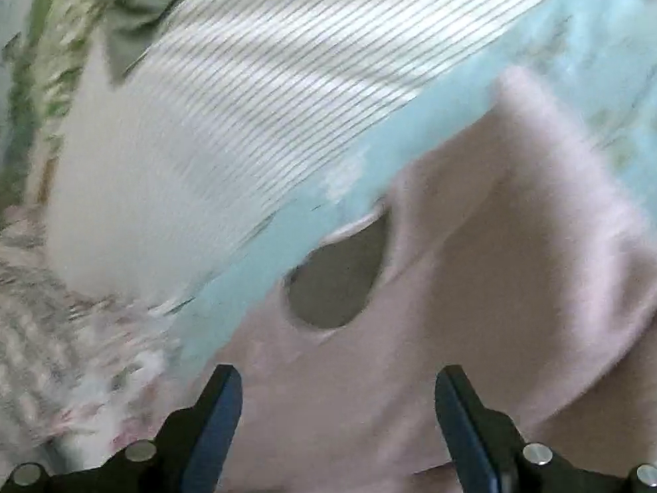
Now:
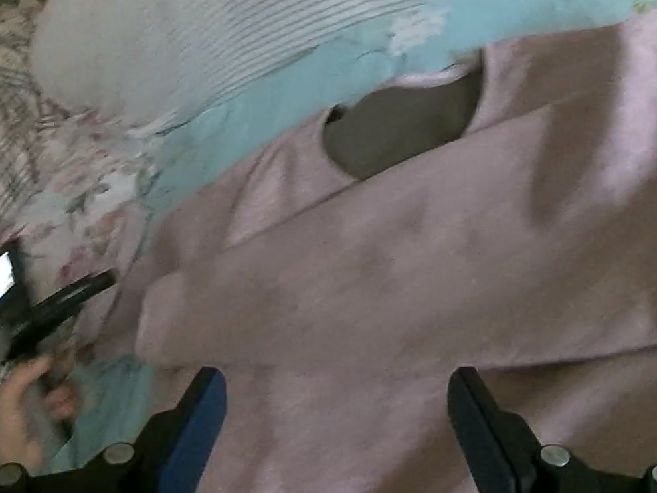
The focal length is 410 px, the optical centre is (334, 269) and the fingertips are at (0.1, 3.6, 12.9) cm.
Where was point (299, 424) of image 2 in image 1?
out of view
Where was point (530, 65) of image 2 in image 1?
[427, 185]
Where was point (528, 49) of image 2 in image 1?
[423, 171]
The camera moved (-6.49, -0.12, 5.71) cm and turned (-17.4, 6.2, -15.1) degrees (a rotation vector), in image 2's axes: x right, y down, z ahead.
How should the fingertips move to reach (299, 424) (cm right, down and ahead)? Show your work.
Same point in image 1: out of view, so can't triangulate
Estimated depth ≈ 22.2 cm
Right of the camera ≈ -2.0 cm
Down from the camera ≈ 8.8 cm
Offset = (right, down, depth) - fingertips = (-2.0, 8.8, 22.2) - (0.1, 3.6, 12.9) = (-2.1, 5.2, 9.3) cm
Between the fingers? no
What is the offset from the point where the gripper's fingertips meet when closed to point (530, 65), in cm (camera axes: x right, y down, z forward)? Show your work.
Same point in image 1: (427, 185)
Lens distortion: too large to triangulate
Estimated depth ≈ 23.1 cm
Right of the camera ≈ 13.3 cm
Down from the camera ≈ -13.9 cm
Offset = (right, down, depth) - fingertips = (13.3, -13.9, 23.1) - (0.1, 3.6, 12.9) = (13.2, -17.5, 10.2) cm
Between the fingers? no
